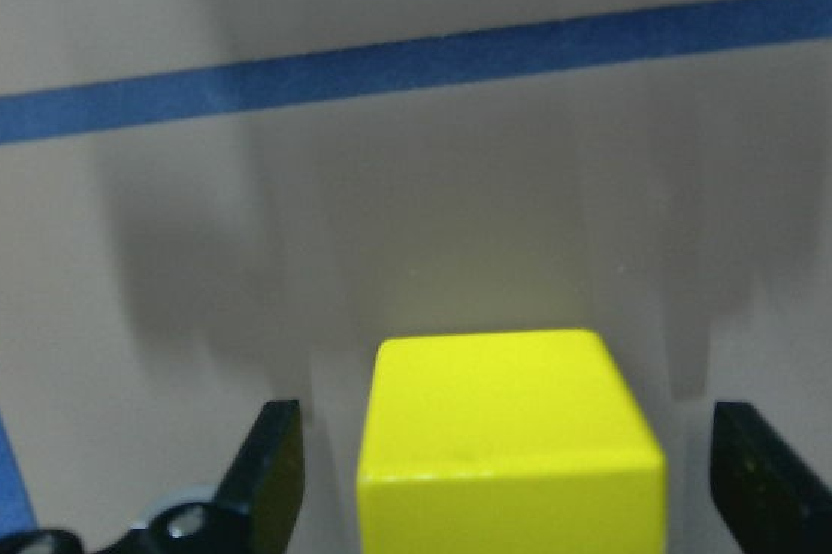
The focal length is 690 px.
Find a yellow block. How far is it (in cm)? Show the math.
Location: (510, 450)
Opposite edges: (362, 441), (656, 441)
Span in pixels = 656 - 362 = 294 px
Physical span ≈ 5.3 cm
Distance = focal length × physical span / span in pixels = 690 × 5.3 / 294 = 12.4 cm
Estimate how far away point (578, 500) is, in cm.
11.8
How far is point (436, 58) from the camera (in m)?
0.152
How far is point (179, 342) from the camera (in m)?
0.169
